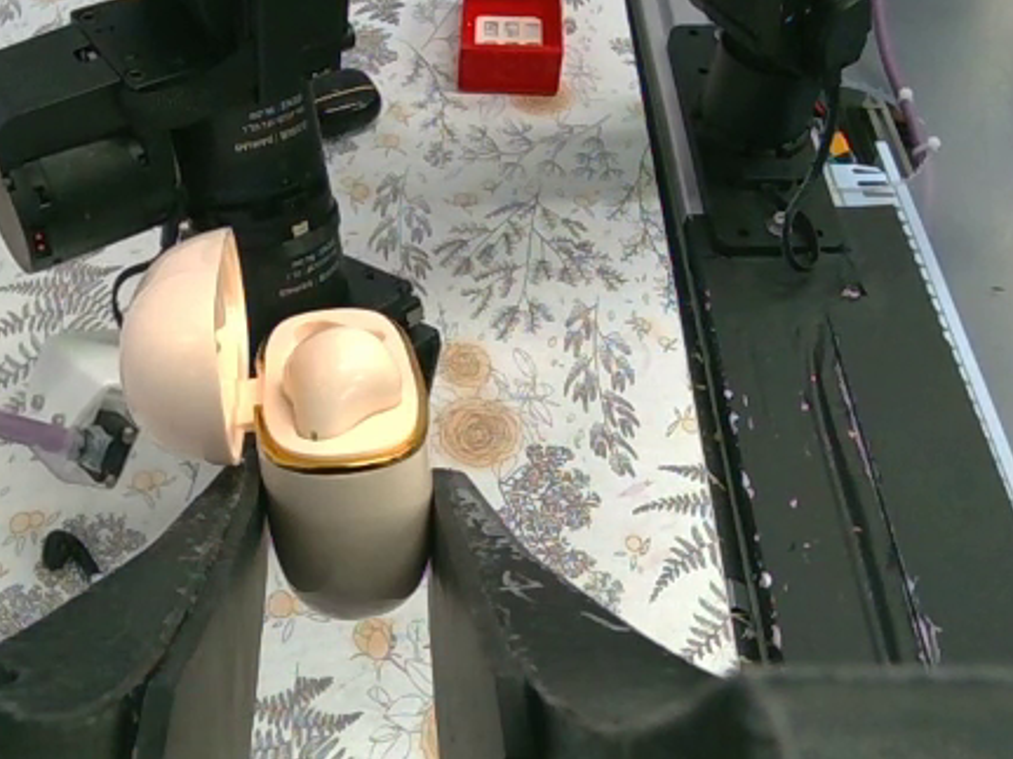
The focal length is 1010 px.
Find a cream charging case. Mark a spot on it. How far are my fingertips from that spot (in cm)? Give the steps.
Where the fingertips would meet: pixel (344, 493), depth: about 14.9 cm
Cream charging case: pixel (344, 473), depth: about 12.1 cm
Ahead = object depth - fingertip depth = 12.1 - 14.9 = -2.8 cm
Right of the fingertips: about 0.0 cm
Down from the fingertips: about -0.6 cm
Straight-line distance = sqrt(ahead^2 + right^2 + down^2) = sqrt((-2.8)^2 + 0.0^2 + (-0.6)^2) = 2.9 cm
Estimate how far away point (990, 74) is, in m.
0.638
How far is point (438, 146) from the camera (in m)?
0.622
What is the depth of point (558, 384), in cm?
51.3
